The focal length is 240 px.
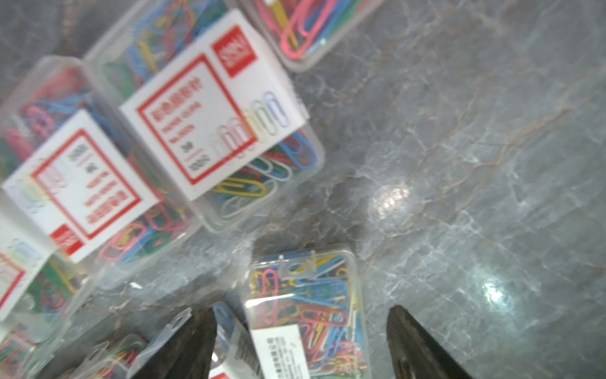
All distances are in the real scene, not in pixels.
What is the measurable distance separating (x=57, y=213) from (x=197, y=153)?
59mm

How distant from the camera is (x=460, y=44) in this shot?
88mm

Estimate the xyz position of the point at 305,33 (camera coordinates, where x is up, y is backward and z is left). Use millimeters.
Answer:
(44, -69, -1)

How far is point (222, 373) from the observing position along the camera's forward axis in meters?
0.109

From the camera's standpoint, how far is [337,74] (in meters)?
0.092

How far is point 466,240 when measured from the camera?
0.373ft

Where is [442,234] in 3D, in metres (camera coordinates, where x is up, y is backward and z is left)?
(-0.020, -0.113, -0.066)

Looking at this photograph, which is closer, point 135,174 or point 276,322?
point 135,174

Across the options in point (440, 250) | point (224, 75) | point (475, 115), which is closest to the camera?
point (224, 75)

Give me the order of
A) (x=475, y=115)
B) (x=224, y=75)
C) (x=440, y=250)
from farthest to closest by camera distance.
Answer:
(x=440, y=250) > (x=475, y=115) > (x=224, y=75)

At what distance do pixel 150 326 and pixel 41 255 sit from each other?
67 mm

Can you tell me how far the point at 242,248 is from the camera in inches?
4.66

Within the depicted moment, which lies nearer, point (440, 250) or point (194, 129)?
point (194, 129)

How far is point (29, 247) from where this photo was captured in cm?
9.1

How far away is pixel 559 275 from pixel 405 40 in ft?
0.430

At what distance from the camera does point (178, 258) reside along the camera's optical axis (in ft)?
0.397

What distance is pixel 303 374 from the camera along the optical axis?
0.358 feet

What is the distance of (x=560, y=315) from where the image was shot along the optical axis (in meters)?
0.126

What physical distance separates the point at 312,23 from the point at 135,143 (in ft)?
0.222

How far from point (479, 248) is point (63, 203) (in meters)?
0.176

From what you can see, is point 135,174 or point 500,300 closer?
point 135,174

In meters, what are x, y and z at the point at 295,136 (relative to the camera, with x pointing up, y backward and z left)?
(0.017, -0.078, 0.003)

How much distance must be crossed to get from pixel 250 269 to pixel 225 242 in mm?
18
